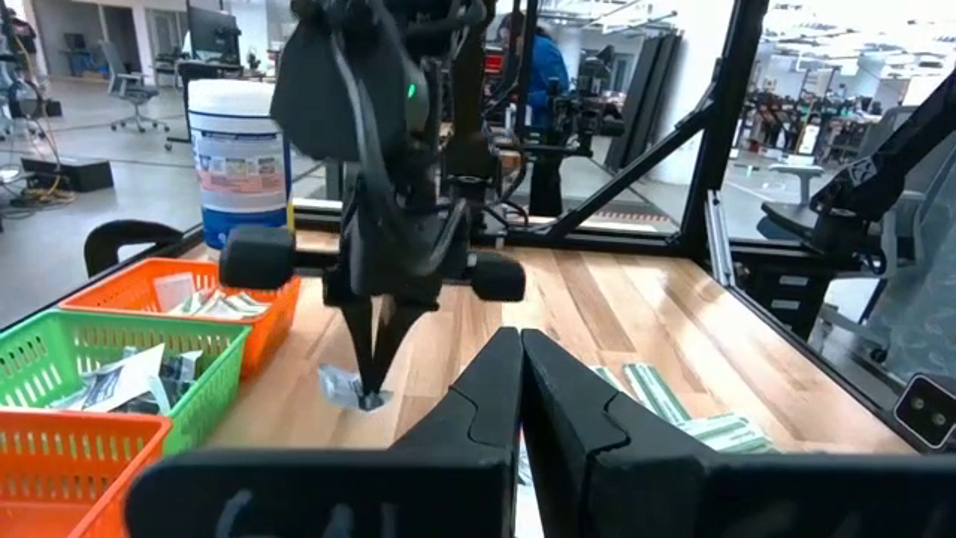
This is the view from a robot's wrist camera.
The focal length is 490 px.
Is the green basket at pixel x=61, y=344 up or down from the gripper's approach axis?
Down.
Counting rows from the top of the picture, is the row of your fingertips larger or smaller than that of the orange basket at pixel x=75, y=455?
Smaller.
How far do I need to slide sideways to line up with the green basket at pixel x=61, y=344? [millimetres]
327 mm left.
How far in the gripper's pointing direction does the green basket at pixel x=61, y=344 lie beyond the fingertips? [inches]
8.8 in.
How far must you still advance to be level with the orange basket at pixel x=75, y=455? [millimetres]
114 mm.
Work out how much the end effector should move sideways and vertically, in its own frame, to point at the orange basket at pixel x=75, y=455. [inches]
9.1 in left / 5.0 in down.
